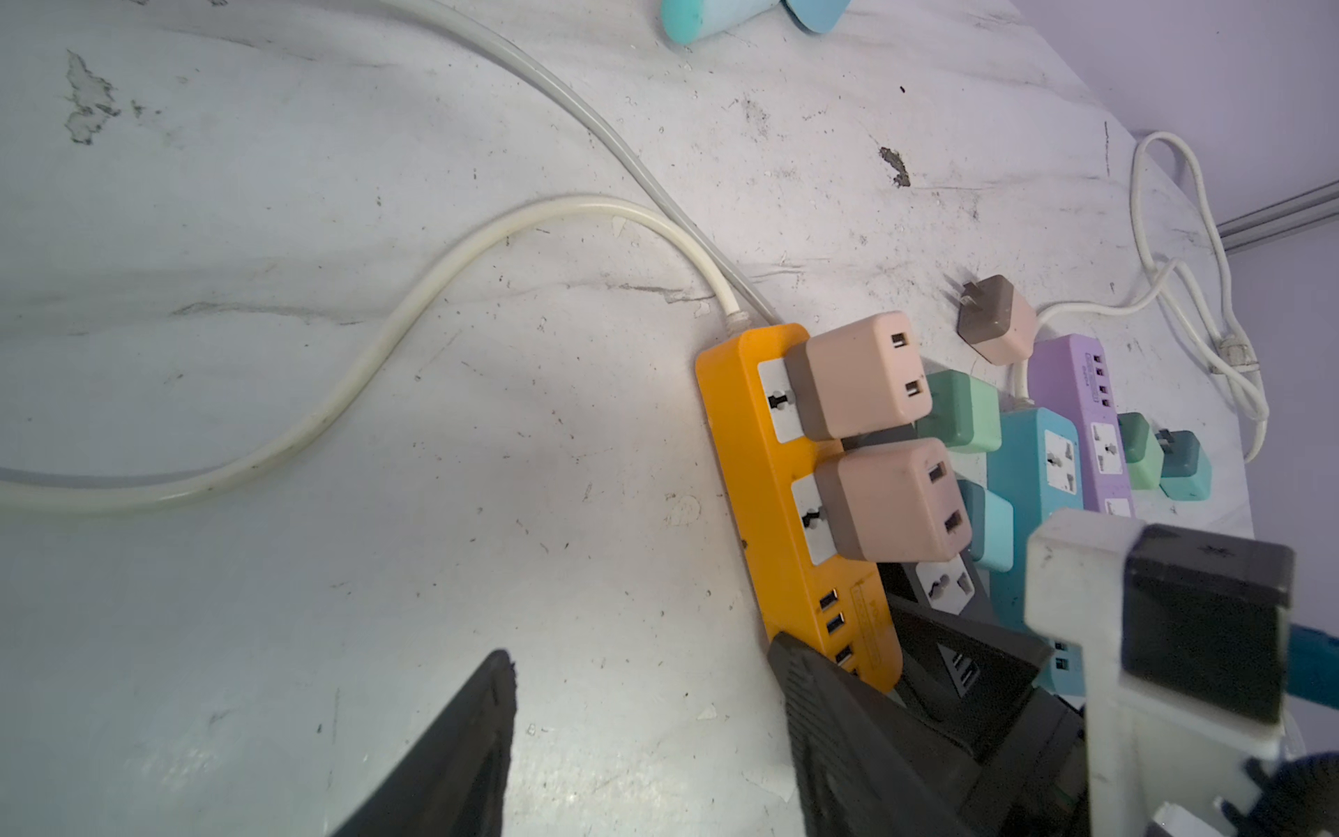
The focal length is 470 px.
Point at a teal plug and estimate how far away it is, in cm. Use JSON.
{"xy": [959, 423], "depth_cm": 27.0}
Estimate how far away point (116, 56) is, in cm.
15.3
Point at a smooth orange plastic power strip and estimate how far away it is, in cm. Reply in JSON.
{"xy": [760, 463], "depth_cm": 19.7}
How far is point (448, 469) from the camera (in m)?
0.17
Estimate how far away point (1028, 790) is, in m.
0.14
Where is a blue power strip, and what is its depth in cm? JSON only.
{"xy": [1034, 475], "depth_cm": 29.2}
